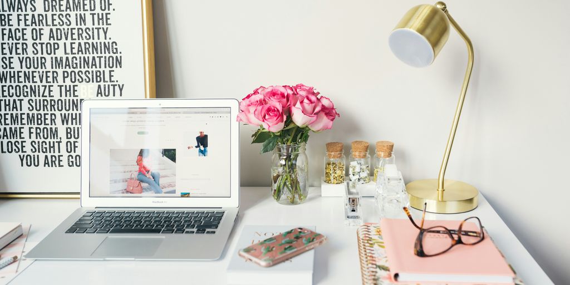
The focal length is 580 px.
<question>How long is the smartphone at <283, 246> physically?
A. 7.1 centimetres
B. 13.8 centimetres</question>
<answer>B. 13.8 centimetres</answer>
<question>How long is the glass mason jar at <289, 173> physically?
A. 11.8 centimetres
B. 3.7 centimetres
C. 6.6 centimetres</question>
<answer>A. 11.8 centimetres</answer>
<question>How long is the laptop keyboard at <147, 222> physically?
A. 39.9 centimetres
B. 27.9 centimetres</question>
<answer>B. 27.9 centimetres</answer>
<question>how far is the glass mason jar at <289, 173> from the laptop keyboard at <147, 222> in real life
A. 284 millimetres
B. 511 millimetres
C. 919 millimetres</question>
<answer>A. 284 millimetres</answer>
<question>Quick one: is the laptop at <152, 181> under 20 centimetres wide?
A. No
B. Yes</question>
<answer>A. No</answer>
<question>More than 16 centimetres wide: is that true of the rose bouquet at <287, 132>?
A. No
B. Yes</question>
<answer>B. Yes</answer>
